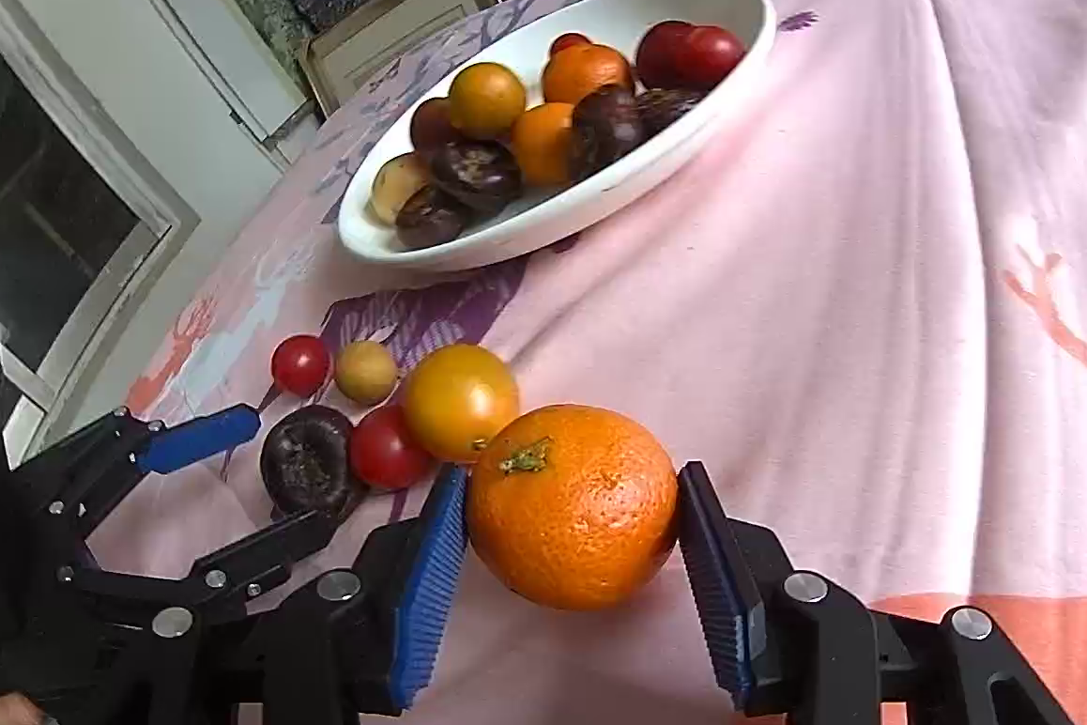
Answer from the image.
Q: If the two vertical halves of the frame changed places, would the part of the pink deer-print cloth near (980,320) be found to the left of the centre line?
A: yes
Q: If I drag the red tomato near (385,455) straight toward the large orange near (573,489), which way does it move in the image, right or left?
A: right
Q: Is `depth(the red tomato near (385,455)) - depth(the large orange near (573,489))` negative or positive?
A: positive
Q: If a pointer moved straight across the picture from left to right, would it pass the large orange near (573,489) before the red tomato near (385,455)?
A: no
